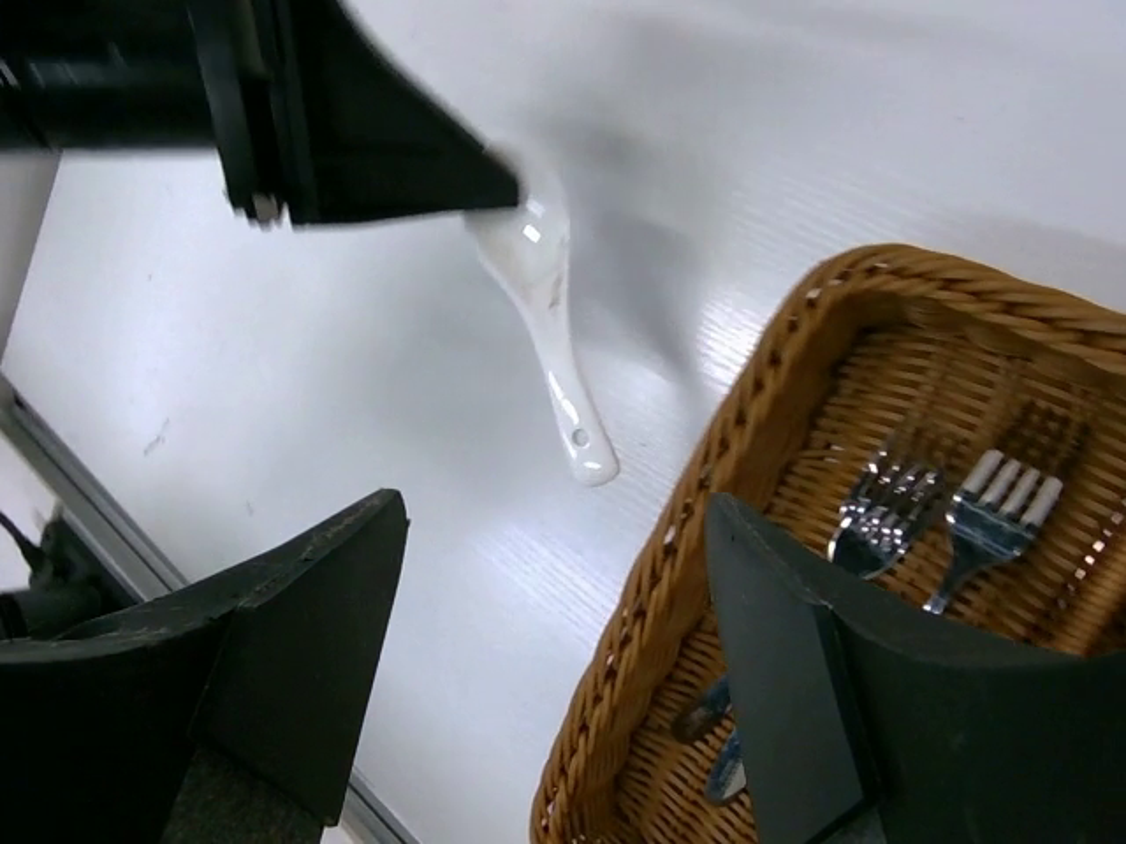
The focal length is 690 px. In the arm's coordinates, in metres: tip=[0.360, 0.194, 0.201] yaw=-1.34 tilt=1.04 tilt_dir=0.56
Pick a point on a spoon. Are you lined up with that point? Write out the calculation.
Spoon: at (549, 333)
Where the gripper would land if lowered vertically: (763, 489)
Offset right in the image: about -0.065 m
Offset up in the image: about 0.064 m
Image right, in the arm's axes = (cos(yaw), sin(yaw)) = (cos(-1.34), sin(-1.34)) = (0.229, -0.973)
Image up, in the arm's axes = (-sin(yaw), cos(yaw)) = (0.973, 0.229)
Move = offset right * image right + offset up * image up = -0.065 * (0.229, -0.973) + 0.064 * (0.973, 0.229) = (0.047, 0.078) m
Target = tip + move = (0.360, 0.194) + (0.047, 0.078) = (0.407, 0.272) m
Distance to move = sqrt(0.047^2 + 0.078^2) = 0.091 m
Lined up (within 0.02 m)? 0.091 >= 0.02, so no
